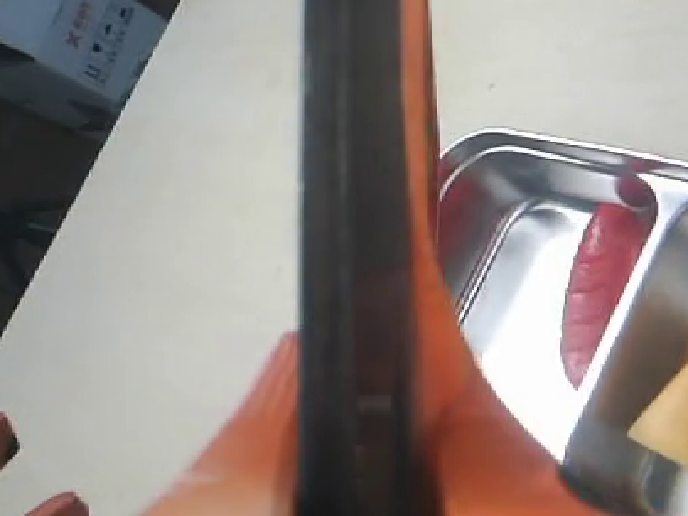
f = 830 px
Question: Depth reading at the point at (459, 238)? Use inches. Roughly is fine.
Answer: 18 inches

Question: How far into the scene is the point at (29, 102), counting from the camera? Use inches. Roughly is fine.
Answer: 73 inches

Question: Is the point at (179, 132) nearer to the camera than the point at (331, 392), or the other way round?
Answer: The point at (331, 392)

Question: In this picture, how far from the camera is the point at (333, 371)? Use inches. Roughly is fine.
Answer: 3 inches

Question: How far off is the point at (127, 24) from whoever took this picture? Use inches. Roughly is fine.
Answer: 68 inches

